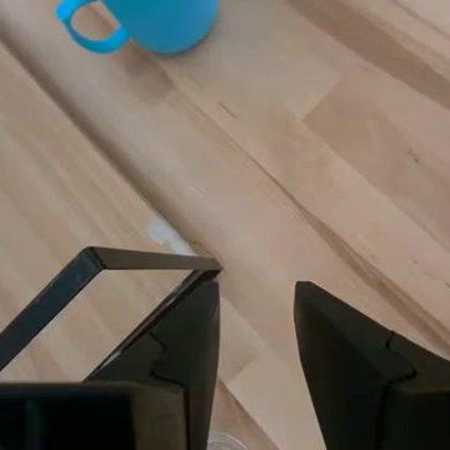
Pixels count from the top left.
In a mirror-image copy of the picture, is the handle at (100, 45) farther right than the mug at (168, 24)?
yes
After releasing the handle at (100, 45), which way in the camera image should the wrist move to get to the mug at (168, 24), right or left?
right
